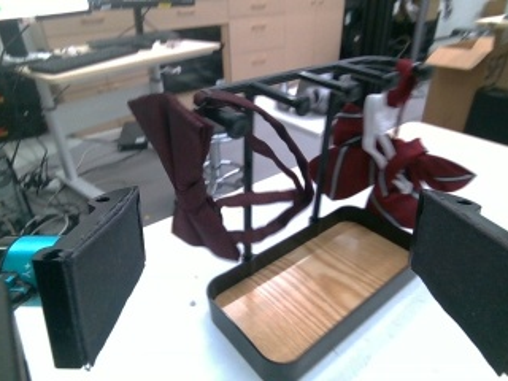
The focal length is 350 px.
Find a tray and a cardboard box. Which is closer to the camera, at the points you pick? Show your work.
Tray: pixel (296, 297), depth ≈ 30.2 cm
Cardboard box: pixel (477, 62), depth ≈ 181.4 cm
Compare the depths: 30.2 < 181.4
Closer to the camera: tray
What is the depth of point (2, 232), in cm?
142.0
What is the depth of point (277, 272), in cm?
32.8
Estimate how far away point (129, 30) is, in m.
2.21
